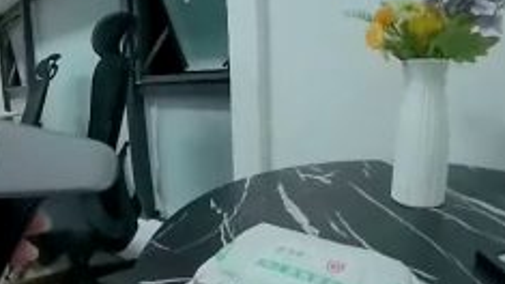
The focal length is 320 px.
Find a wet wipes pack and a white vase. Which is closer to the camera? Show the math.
Wet wipes pack: at (269, 259), depth ≈ 28.9 cm
White vase: at (422, 123), depth ≈ 47.5 cm
Depths: 28.9 < 47.5
Answer: wet wipes pack
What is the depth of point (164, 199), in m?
1.89
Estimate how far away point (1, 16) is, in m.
2.98
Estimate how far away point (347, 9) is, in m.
0.81
